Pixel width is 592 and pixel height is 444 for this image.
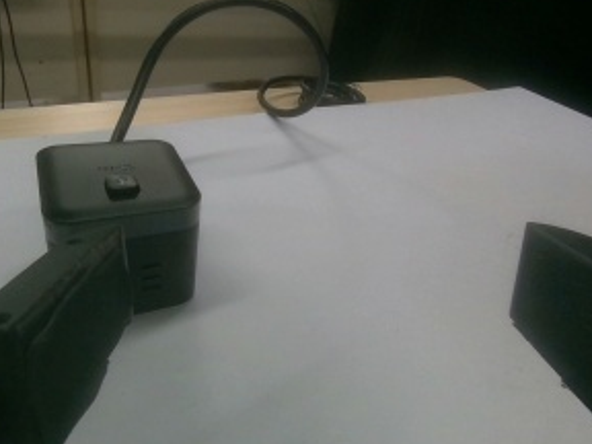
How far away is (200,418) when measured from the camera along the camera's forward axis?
0.545ft

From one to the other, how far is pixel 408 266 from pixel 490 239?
2.99 inches

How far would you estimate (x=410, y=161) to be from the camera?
376 mm

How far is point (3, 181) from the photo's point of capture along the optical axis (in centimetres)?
25.9

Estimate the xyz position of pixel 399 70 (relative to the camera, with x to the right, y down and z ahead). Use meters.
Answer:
(0.318, -0.465, 1.379)

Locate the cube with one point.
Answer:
(120,216)

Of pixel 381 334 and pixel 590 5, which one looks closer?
pixel 381 334

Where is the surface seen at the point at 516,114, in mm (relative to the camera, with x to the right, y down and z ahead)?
(256, -126, 525)

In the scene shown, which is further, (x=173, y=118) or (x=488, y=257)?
(x=173, y=118)

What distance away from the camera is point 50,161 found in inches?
7.20

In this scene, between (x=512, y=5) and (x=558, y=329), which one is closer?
(x=558, y=329)

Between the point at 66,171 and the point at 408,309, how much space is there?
0.572 ft

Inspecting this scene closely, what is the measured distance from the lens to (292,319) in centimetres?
21.3

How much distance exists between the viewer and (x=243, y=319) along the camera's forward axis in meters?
0.21

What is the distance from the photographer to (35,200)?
251 millimetres

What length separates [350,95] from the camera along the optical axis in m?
0.49

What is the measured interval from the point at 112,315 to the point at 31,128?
13.51 inches

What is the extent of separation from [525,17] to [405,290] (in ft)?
3.14
